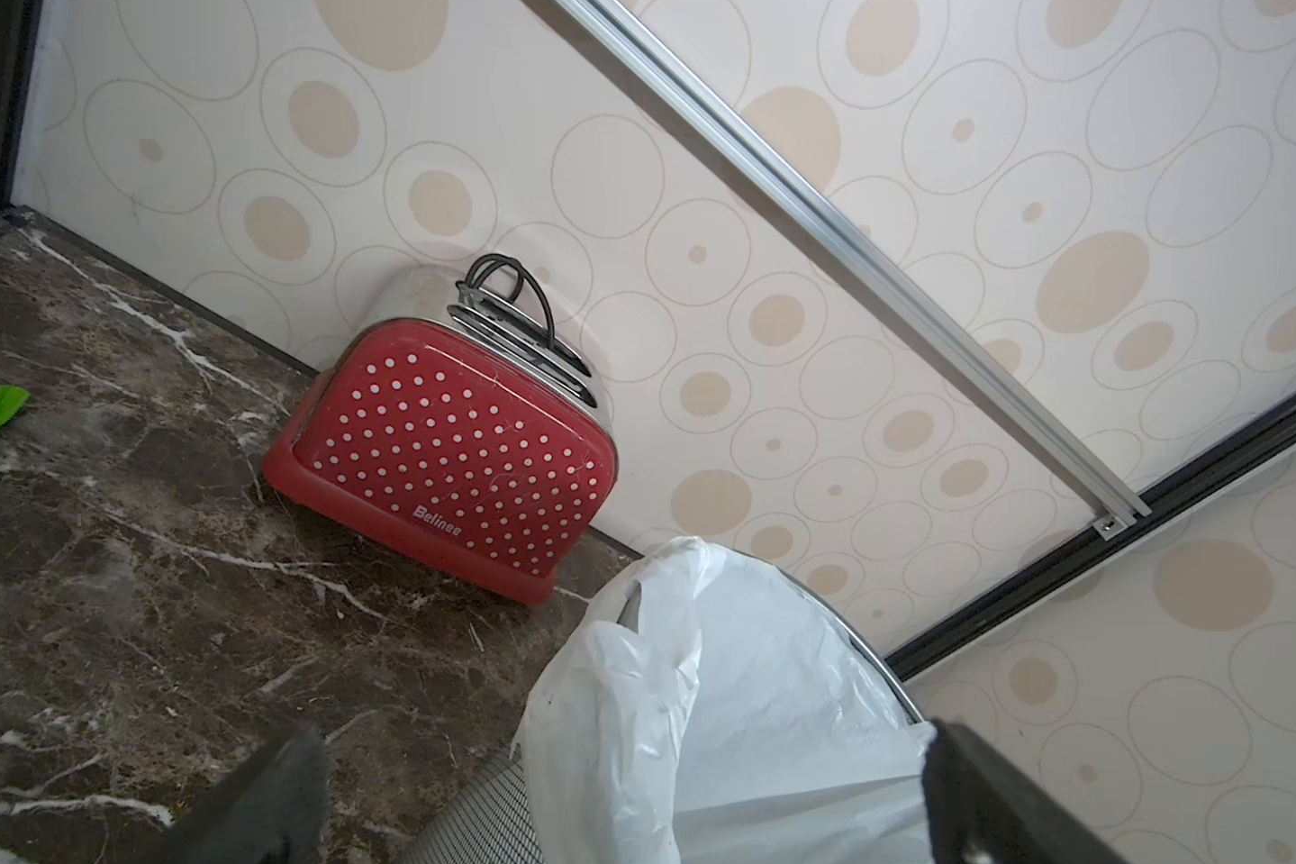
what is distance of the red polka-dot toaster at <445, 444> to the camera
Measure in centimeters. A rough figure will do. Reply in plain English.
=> In camera coordinates, the red polka-dot toaster at <445, 444> has a depth of 49cm.
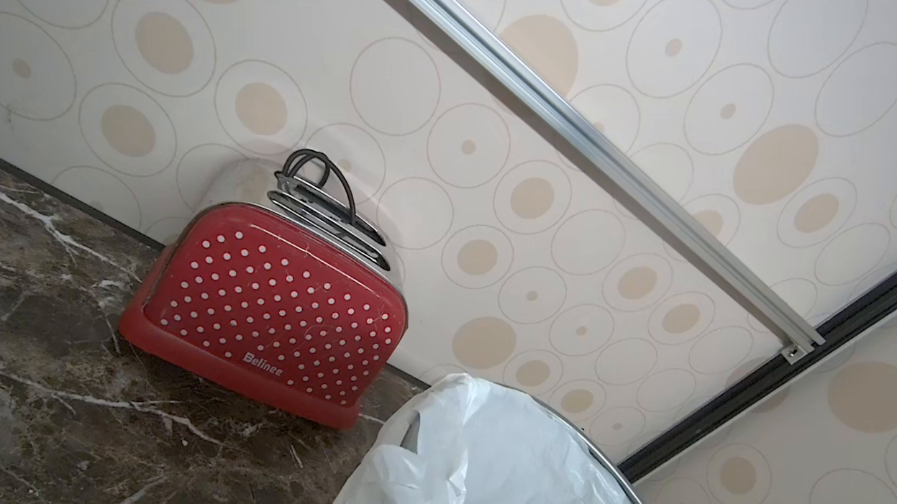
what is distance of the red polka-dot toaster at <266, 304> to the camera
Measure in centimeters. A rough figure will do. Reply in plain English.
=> In camera coordinates, the red polka-dot toaster at <266, 304> has a depth of 49cm.
